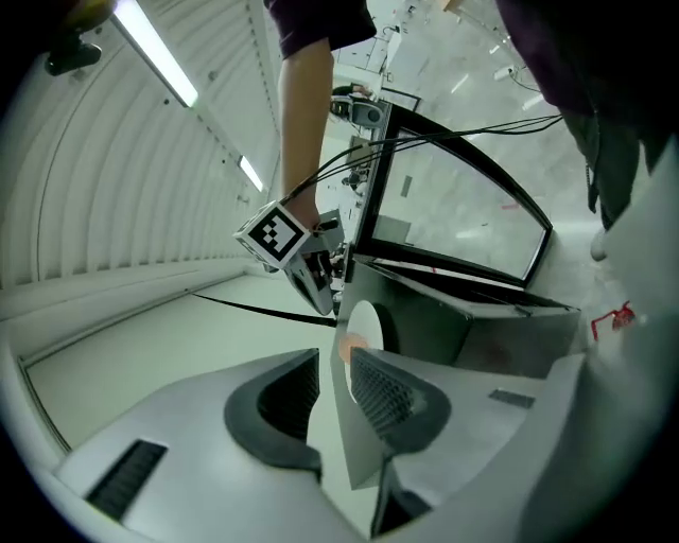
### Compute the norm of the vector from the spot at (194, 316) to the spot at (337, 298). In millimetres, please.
roughly 2143 millimetres

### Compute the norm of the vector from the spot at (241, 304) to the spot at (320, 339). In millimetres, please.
roughly 1021 millimetres

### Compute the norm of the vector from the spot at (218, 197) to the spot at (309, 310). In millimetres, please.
roughly 2465 millimetres

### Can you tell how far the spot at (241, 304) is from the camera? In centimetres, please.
roughly 163.2 centimetres

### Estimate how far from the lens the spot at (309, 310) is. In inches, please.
roughly 76.6 inches

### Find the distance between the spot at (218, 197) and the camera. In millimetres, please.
roughly 2238 millimetres

